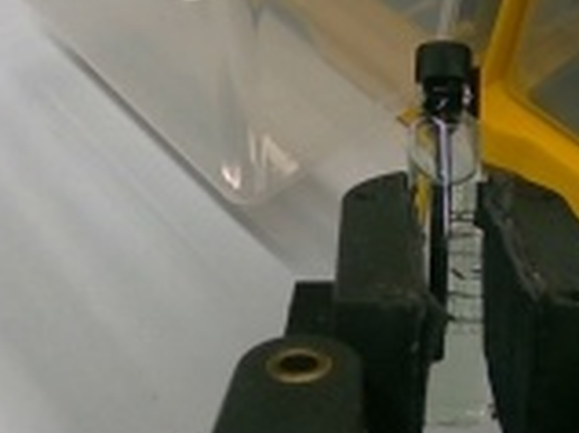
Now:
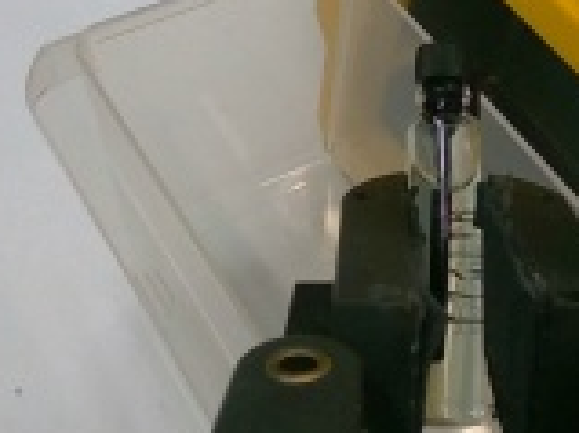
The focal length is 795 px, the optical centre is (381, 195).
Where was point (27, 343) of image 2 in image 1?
out of view
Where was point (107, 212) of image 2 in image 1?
out of view
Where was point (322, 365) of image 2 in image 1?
on the gripper
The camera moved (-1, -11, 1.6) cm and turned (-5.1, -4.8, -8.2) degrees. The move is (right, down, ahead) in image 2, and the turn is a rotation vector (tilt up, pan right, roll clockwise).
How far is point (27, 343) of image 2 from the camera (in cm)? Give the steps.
Same point in image 1: out of view, so can't triangulate
Depth by eye ≈ 22.5 cm
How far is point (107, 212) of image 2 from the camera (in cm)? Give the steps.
Same point in image 1: out of view, so can't triangulate
Depth by eye ≈ 14.3 cm
